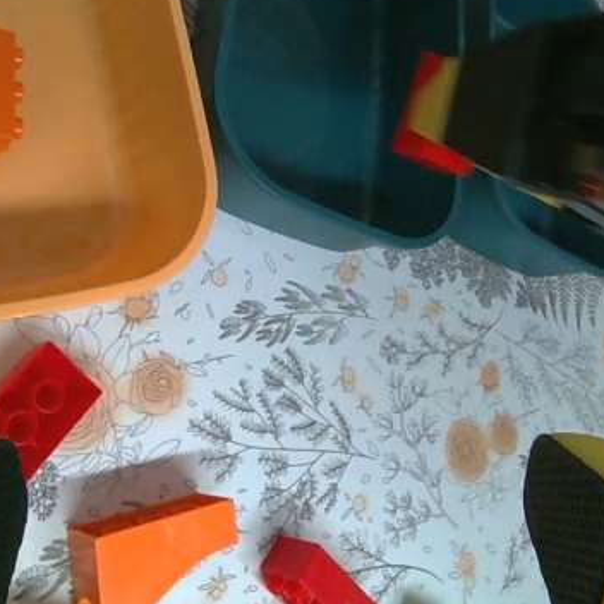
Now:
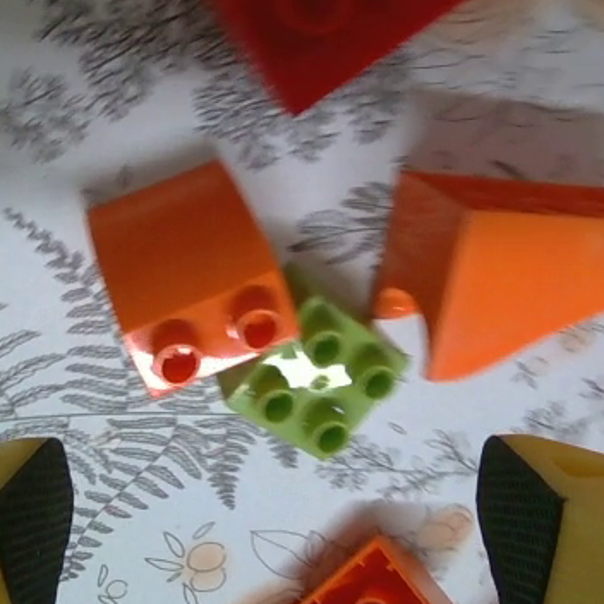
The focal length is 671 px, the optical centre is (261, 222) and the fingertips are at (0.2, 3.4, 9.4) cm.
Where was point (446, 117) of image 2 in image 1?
[87, 488]
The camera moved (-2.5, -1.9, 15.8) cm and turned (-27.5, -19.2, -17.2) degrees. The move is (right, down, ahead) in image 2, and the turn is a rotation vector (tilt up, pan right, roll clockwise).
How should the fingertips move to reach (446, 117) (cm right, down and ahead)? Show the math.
In image 1: (87, 488)
Lens distortion: small
Corrected for the turn = (87, 488) rotated by (27.5, 19.2, 17.2) degrees = (302, 127)
Disparity in x = 302 - 446 = -144 px
Pixels from centre = 302 - 261 = 41 px
Depth = (focal length * move right - pixels from centre * move ahead) / disparity = (671 * (-2.5) - 41 * 15.8) / (-144) = (-1677.5 - 647.8) / (-144) = -2325.3 / (-144) = 16.1 cm
Right of the camera = (x - centre x) * depth / focal length = (446 - 261) * 16.1 / 671 = 4.4 cm
Down from the camera = (y - centre y) * depth / focal length = (117 - 222) * 16.1 / 671 = -2.5 cm
From the fingertips = (right, down, depth) - fingertips = (4.4, -2.5, 16.1) - (0.2, 3.4, 9.4) = (4.2, -5.9, 6.7) cm
Between the fingers? no
